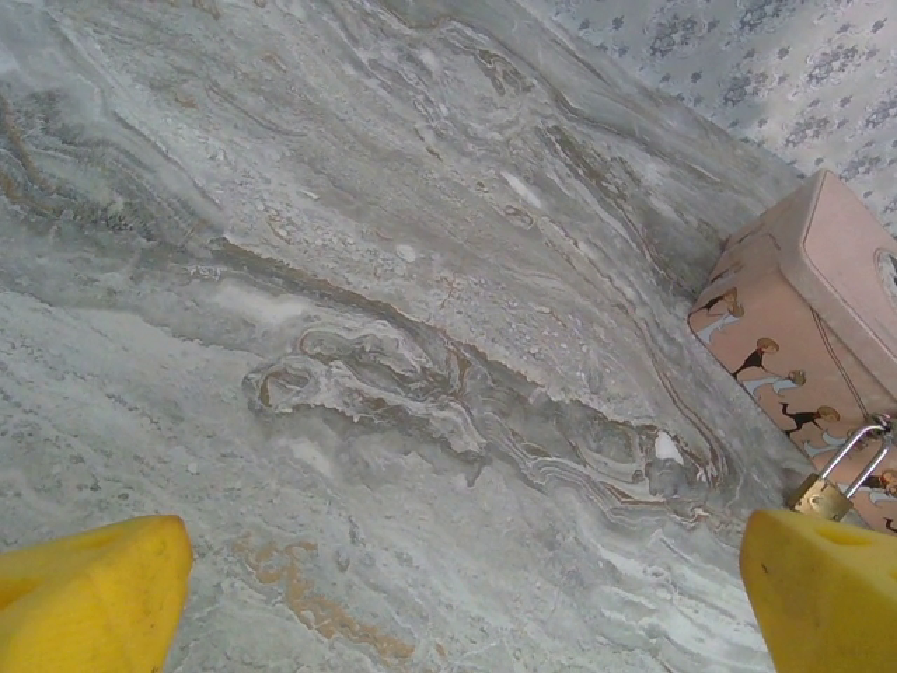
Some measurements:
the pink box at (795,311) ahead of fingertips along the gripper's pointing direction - 24 cm
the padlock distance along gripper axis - 19 cm
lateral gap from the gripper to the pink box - right by 20 cm
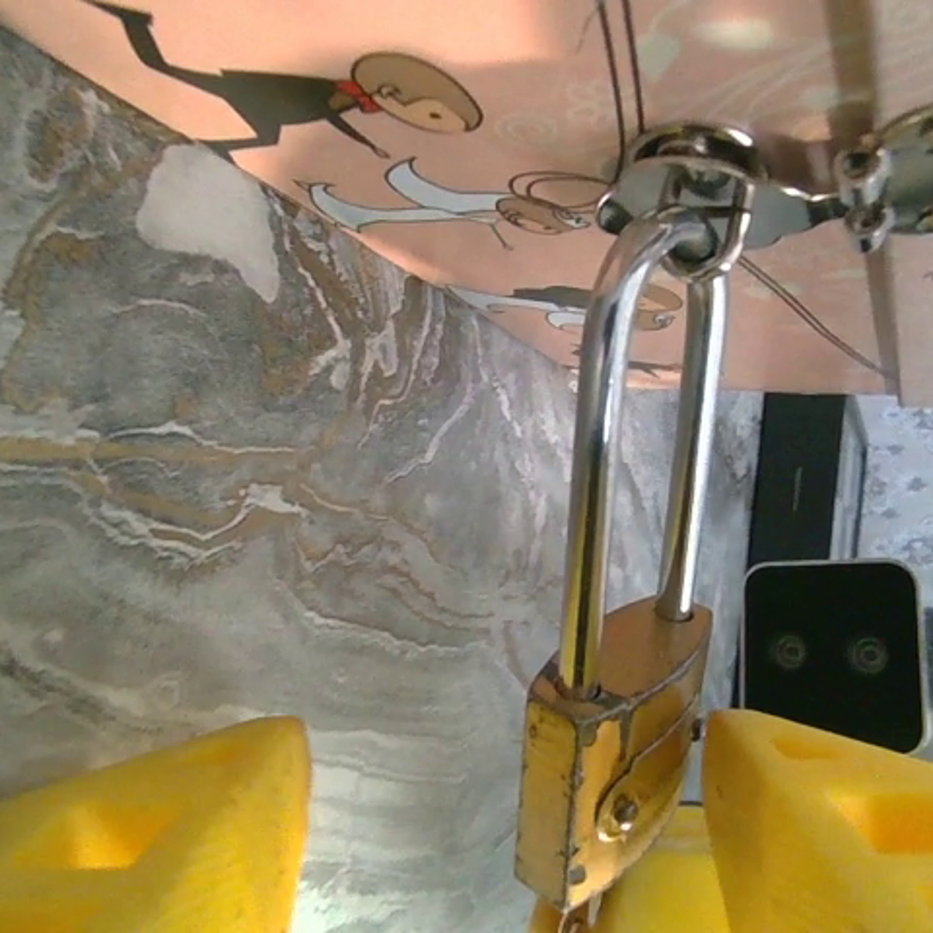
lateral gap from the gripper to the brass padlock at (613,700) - right by 1 cm
